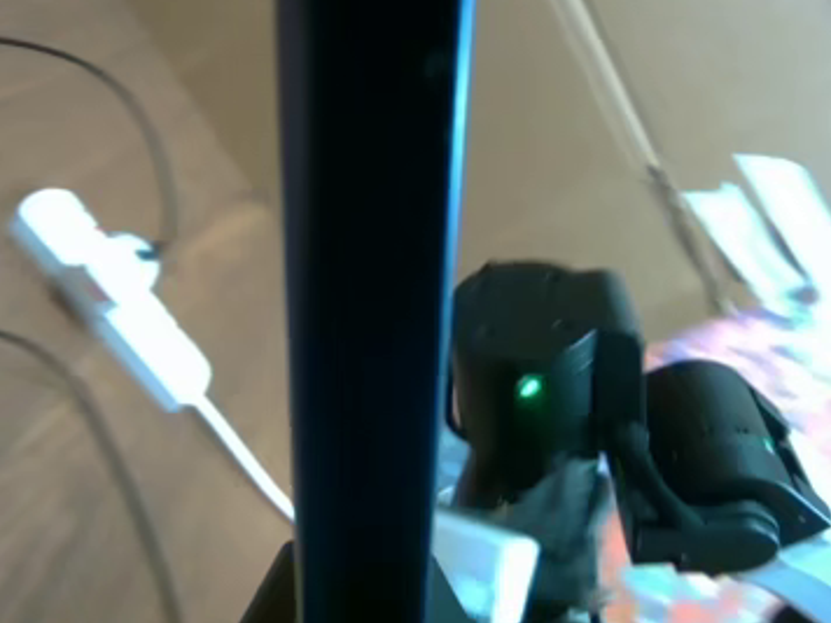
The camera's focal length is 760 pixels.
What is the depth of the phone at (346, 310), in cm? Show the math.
True span ≈ 1.1 cm
Opposite edges: (288, 310), (449, 310)
Span in pixels = 449 − 288 = 161 px
Depth = focal length × true span ÷ span in pixels = 760 × 1.1 ÷ 161 = 5.2 cm
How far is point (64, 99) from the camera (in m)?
0.710
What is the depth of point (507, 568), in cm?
21.0
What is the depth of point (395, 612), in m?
0.063
